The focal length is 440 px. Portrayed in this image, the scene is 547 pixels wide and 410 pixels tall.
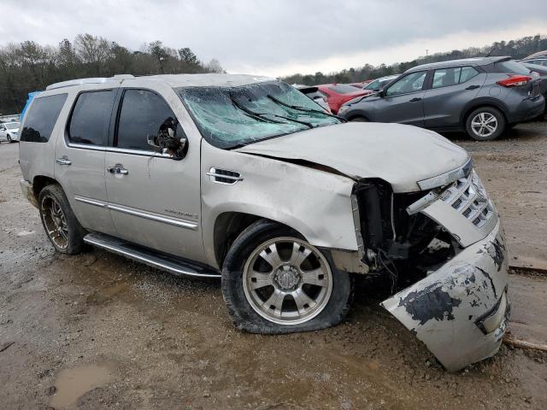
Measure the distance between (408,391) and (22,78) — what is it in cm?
6504

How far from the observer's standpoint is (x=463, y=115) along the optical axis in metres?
8.68

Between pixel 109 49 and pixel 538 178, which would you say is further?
pixel 109 49

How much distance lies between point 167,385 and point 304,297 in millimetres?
1001

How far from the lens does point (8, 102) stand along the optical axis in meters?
55.8

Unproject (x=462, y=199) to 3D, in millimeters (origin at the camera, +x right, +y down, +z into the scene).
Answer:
(1131, -33, 2600)

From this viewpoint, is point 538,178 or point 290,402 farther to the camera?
point 538,178

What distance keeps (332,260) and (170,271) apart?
136 cm

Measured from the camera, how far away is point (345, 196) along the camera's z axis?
8.00 feet

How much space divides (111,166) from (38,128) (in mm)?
1636

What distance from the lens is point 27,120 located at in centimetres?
491

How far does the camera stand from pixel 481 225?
2.54 meters

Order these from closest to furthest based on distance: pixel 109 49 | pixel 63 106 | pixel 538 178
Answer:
1. pixel 63 106
2. pixel 538 178
3. pixel 109 49

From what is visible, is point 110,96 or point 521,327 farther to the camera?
point 110,96

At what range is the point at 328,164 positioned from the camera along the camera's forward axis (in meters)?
2.56

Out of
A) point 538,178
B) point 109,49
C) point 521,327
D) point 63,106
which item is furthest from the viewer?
point 109,49

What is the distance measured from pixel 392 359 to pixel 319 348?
0.45 meters

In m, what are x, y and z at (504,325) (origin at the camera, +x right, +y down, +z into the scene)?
(1.29, 0.67, 2.43)

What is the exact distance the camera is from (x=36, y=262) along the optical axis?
486 centimetres

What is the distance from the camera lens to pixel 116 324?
3.35 meters

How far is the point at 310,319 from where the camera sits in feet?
9.51

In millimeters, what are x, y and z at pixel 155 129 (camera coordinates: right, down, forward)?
(-939, -600, 3453)

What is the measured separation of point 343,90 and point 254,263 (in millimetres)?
12393
